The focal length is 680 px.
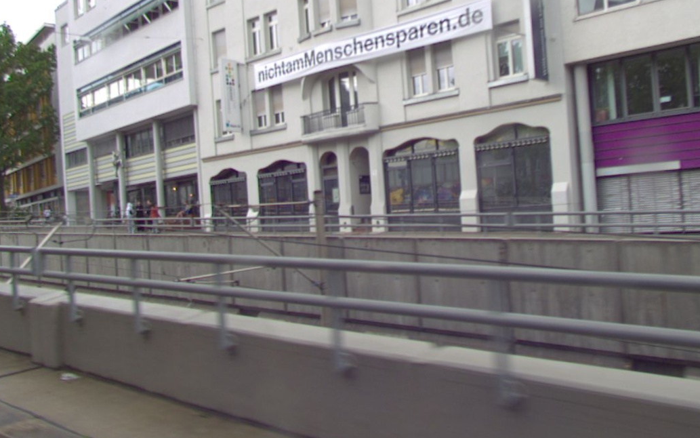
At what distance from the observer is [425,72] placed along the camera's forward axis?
87.8 feet

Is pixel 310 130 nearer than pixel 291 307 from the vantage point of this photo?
No

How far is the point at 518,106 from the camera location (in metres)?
23.9

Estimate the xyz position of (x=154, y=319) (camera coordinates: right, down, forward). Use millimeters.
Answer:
(-5717, 2842, 19913)

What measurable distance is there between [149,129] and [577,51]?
27.7 metres

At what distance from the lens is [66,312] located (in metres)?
24.1

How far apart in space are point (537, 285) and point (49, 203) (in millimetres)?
70158

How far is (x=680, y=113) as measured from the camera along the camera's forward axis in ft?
69.2

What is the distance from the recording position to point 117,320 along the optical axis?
848 inches

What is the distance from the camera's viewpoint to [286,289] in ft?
51.8

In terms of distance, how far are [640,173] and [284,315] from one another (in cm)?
1314

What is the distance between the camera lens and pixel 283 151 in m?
31.9

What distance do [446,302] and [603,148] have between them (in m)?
12.7

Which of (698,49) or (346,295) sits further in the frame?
(698,49)

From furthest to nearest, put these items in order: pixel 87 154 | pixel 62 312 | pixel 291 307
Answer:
pixel 87 154
pixel 62 312
pixel 291 307

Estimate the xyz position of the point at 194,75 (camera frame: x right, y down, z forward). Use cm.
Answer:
(-834, -750, 3625)

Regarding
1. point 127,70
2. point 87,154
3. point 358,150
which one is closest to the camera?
point 358,150

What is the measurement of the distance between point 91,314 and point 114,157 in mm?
23264

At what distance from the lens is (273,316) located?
16.3m

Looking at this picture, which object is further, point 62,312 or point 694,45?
point 62,312

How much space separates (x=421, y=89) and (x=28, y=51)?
64.5m

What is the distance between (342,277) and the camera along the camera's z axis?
14.6m

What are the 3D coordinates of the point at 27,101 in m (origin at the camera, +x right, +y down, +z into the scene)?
(-27.85, -9.86, 58.49)
